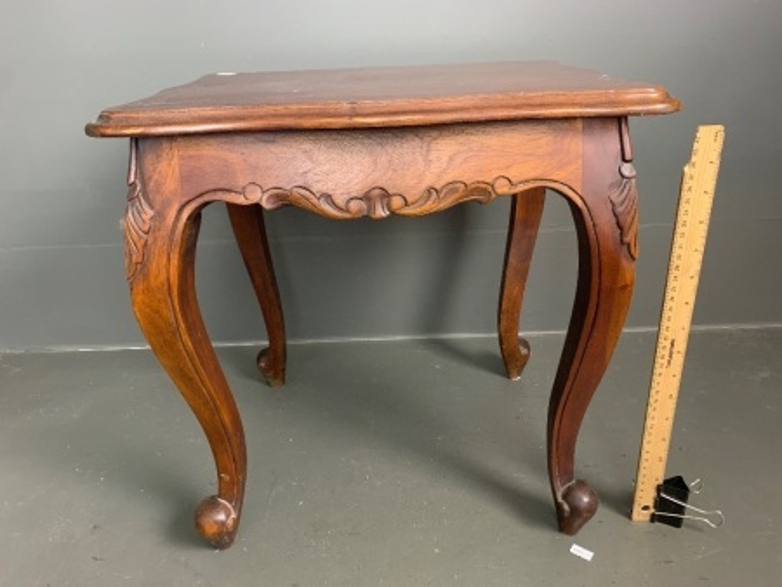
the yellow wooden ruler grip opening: 28 millimetres
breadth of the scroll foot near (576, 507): 45 millimetres
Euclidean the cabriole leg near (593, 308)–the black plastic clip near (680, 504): 293 millimetres
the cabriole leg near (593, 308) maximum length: 436 millimetres
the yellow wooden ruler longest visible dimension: 435 millimetres
